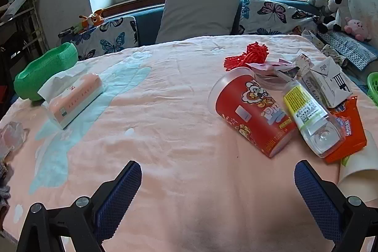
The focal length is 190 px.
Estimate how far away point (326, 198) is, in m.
0.070
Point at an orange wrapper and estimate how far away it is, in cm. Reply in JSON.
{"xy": [351, 134], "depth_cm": 19.4}
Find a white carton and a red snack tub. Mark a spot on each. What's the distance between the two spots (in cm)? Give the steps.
White carton: pixel (329, 81), depth ≈ 22.9 cm
Red snack tub: pixel (252, 111), depth ≈ 23.6 cm
Gap across the image ≈ 12.0 cm
Depth gap = 23.6 − 22.9 = 0.7 cm
Straight-line distance = √(gap across the image² + depth gap²) = √(12.0² + 0.7²) = 12.0 cm
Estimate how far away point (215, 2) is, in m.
1.129
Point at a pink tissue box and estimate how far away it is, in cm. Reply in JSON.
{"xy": [74, 100], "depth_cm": 34.1}
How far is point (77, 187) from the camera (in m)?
0.214
